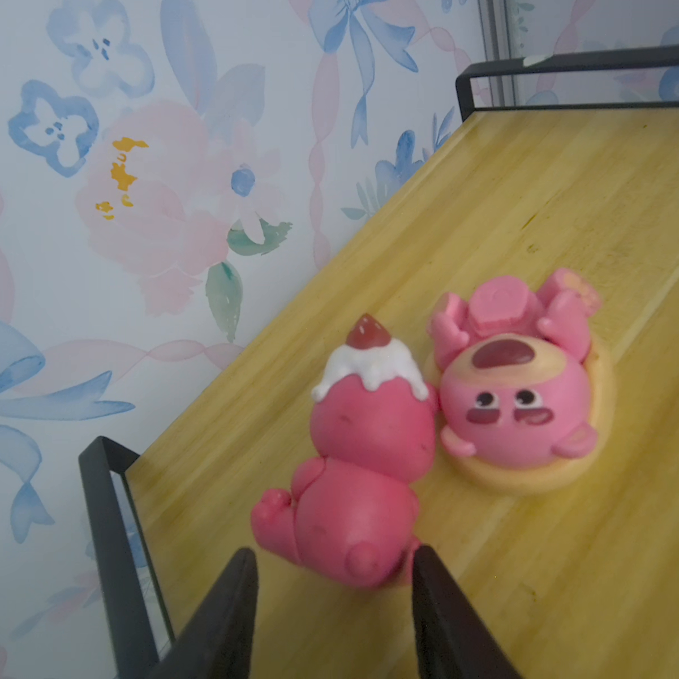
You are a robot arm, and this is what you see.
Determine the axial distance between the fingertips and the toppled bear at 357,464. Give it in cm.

1.3 centimetres in the pointing direction.

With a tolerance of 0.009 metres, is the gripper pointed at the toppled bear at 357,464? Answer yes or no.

no

